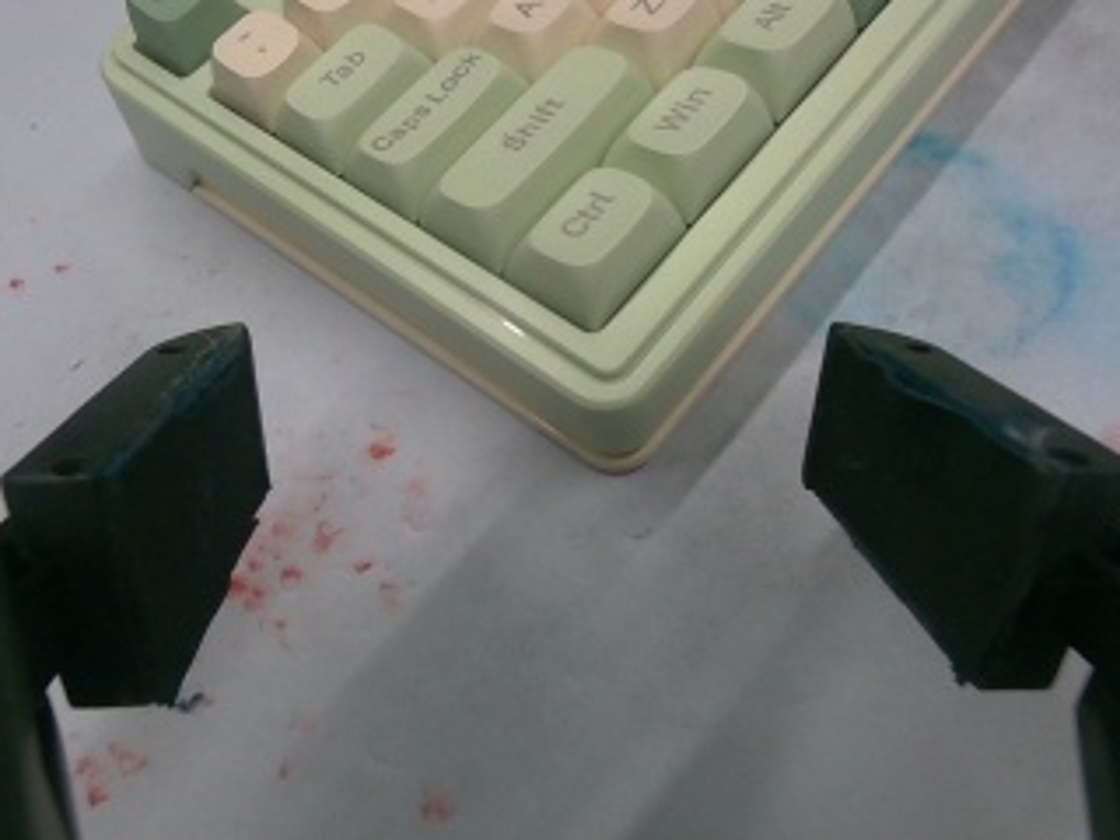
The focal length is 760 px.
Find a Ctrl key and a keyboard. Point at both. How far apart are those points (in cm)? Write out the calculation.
Ctrl key: pixel (607, 232), depth ≈ 10.7 cm
Keyboard: pixel (561, 173), depth ≈ 11.7 cm
Difference in the image plane ≈ 1.3 cm
Depth difference = 11.7 - 10.7 = 1.0 cm
Distance = √(difference in the image plane² + depth difference²) = √(1.3² + 1.0²) = 1.6 cm
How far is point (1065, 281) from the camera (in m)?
0.12
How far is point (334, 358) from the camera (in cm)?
14.7
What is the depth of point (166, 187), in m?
0.18
